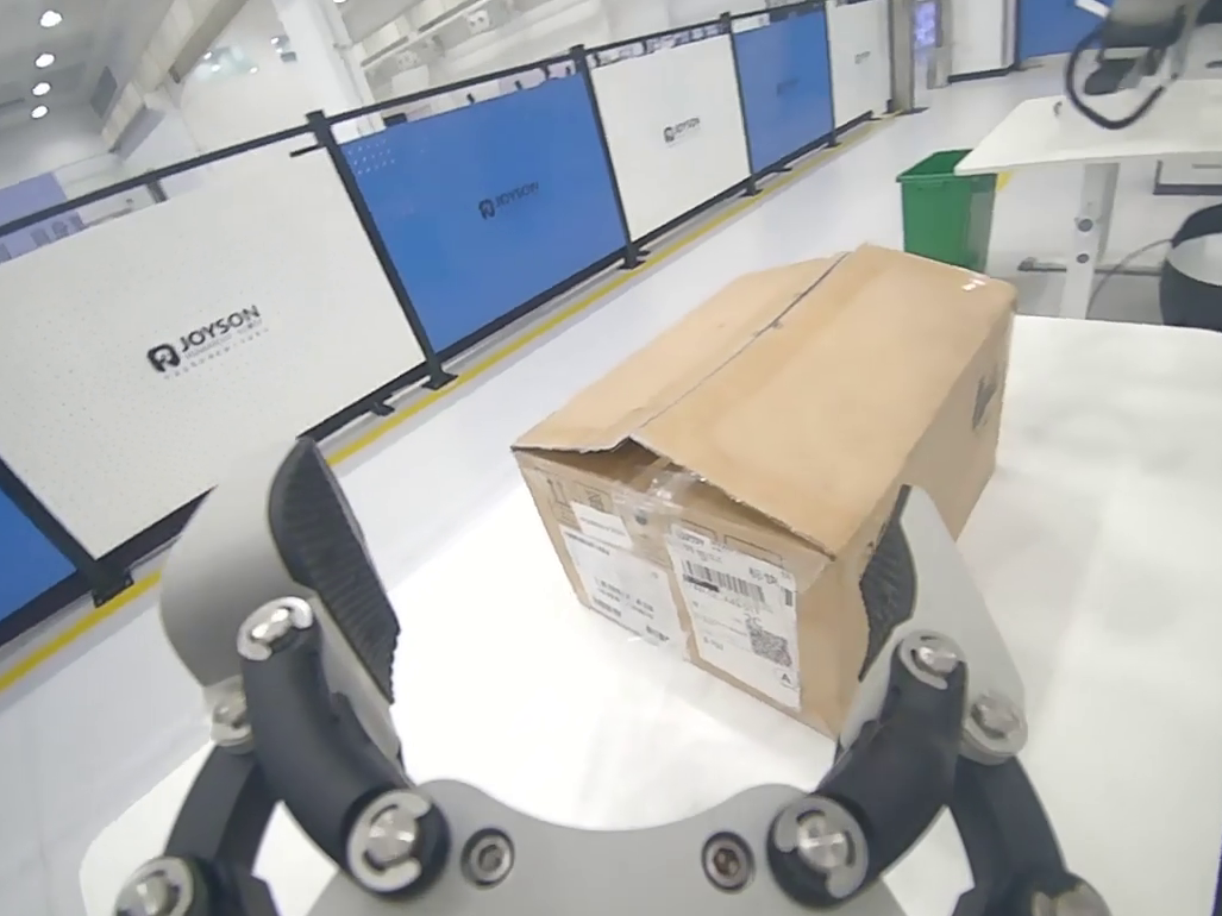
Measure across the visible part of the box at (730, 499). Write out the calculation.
Actual span ≈ 34.8 cm
Edge pixels: (652, 642), (870, 246)
Span in the image = √((870 - 652)² + (642 - 246)²) = 452 px
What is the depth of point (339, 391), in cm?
243.0
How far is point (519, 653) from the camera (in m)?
0.46
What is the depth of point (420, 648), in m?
0.49
